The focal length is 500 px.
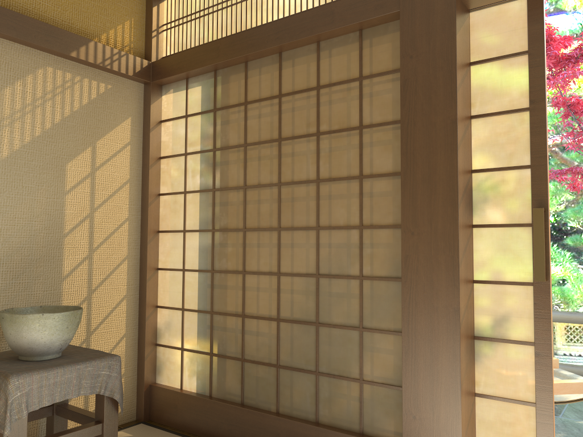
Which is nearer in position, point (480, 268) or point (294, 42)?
point (480, 268)

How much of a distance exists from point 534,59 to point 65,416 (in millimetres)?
2818

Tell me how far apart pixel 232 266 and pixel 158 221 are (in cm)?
73

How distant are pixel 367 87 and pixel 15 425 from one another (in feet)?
7.12

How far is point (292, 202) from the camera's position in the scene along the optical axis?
2755mm

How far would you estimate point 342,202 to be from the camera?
2.57 meters

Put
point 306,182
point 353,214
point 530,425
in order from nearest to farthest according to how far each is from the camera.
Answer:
point 530,425 → point 353,214 → point 306,182

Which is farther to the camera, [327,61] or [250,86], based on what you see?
[250,86]

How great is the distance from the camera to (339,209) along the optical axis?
8.47ft

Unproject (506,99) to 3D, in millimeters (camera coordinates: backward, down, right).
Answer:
(-2232, -527, 950)

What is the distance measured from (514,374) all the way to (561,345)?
6082 millimetres

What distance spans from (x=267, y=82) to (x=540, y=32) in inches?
55.6

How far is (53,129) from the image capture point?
290cm

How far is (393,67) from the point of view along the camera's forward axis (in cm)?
244

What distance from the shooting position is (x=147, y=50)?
11.2 ft

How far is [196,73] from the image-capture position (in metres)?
3.21

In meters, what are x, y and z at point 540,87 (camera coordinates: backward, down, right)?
(-2.14, -0.56, 1.05)

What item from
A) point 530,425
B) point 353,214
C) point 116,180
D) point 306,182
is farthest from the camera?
point 116,180

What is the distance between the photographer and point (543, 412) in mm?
2072

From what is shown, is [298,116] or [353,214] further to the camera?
[298,116]

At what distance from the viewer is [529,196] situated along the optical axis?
2.16 metres

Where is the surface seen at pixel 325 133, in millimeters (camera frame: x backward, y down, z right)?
(-2645, -446, 177)

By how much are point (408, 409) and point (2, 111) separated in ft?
8.28
